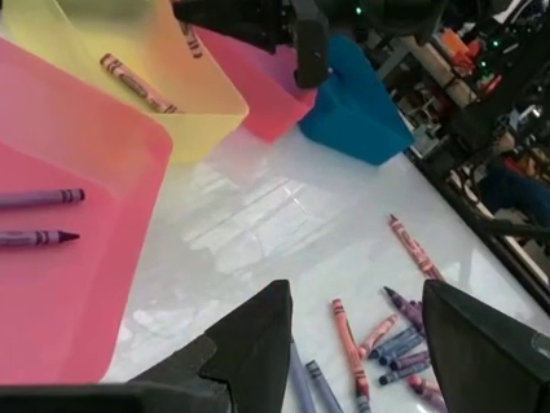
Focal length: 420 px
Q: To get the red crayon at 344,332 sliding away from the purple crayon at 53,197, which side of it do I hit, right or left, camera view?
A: left
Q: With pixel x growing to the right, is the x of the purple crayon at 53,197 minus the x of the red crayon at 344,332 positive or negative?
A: negative
